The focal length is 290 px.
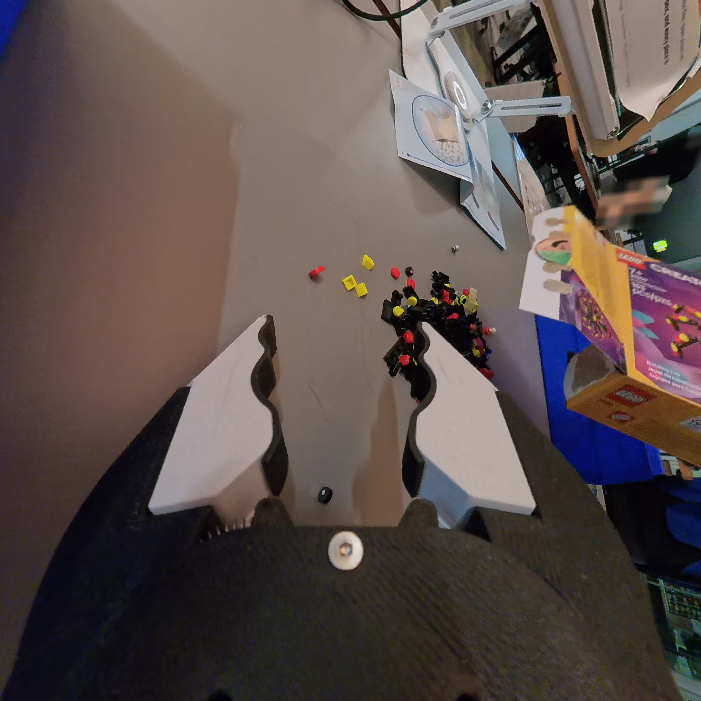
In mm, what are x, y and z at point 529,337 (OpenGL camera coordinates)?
(280, 20, -459)

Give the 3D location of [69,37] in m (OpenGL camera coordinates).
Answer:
(-0.111, 0.124, -0.116)

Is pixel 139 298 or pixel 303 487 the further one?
pixel 303 487

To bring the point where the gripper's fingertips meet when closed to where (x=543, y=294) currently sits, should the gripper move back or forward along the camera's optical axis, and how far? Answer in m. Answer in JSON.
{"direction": "forward", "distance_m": 0.020}

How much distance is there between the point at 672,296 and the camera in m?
0.199

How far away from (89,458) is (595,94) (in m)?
0.491

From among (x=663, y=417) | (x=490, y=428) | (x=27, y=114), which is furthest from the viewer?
(x=663, y=417)

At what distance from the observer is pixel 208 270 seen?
5.43 inches

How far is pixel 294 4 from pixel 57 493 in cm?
32.4

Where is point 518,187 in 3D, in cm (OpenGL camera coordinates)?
(33.2, 32.2, -58.0)

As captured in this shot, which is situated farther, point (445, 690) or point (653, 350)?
point (653, 350)

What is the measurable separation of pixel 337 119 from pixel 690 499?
282.5 cm

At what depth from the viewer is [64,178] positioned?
10.8 cm

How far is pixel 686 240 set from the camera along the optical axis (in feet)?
14.149

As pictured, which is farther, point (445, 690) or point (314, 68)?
point (314, 68)

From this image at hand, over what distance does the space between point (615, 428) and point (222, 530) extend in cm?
22.5

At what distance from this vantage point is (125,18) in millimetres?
132

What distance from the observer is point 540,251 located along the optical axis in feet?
0.634

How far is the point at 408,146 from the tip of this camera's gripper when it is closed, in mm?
235

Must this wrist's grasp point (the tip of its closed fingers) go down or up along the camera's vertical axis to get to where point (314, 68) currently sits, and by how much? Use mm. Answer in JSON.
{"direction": "up", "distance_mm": 192}

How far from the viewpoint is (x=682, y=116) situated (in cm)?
409.1

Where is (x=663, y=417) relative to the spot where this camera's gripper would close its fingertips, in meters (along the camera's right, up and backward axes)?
(0.172, -0.051, -0.009)

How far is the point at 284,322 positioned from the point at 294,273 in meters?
0.032

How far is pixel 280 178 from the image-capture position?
17.7 cm

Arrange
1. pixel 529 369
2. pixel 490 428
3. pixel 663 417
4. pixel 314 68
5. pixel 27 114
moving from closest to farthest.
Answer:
pixel 490 428, pixel 27 114, pixel 663 417, pixel 314 68, pixel 529 369

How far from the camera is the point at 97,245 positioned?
0.111 metres

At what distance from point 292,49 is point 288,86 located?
1.38 inches
